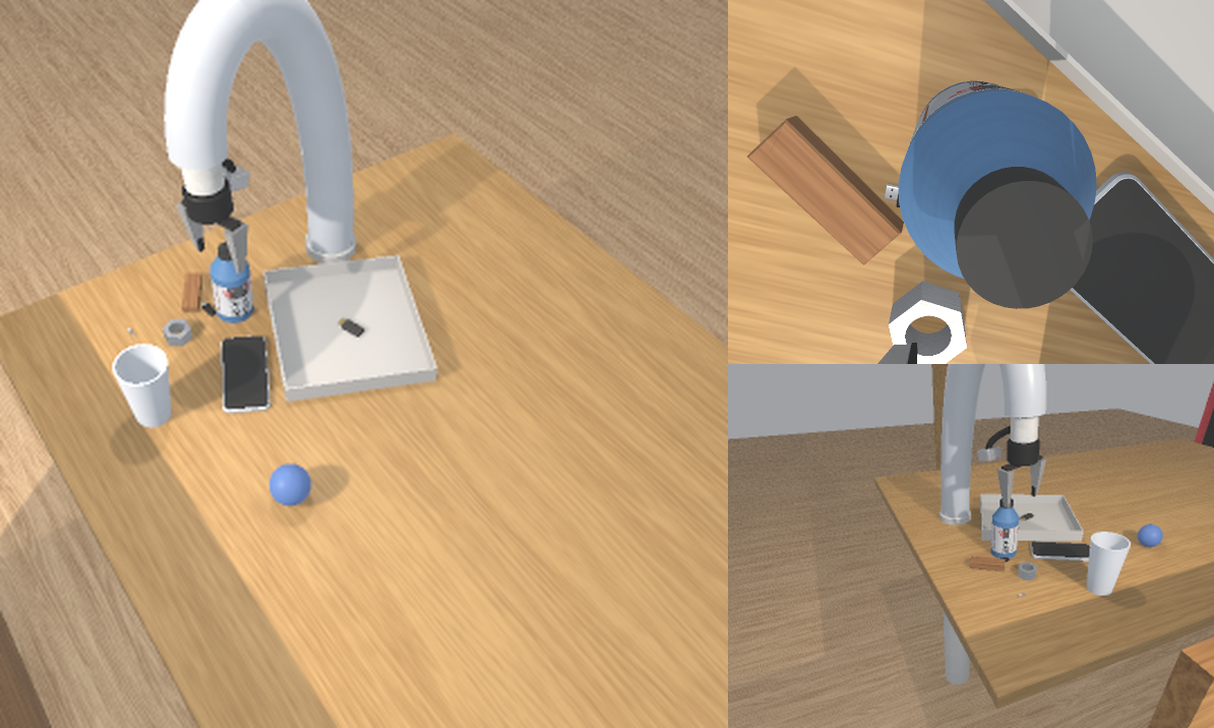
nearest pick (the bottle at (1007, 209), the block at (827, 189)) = The bottle.
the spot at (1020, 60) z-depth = 21cm.
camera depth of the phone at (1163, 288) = 24cm.
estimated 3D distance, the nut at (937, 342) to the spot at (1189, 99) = 19cm.
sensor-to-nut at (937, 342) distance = 24cm.
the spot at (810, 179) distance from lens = 20cm.
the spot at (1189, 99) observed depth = 22cm.
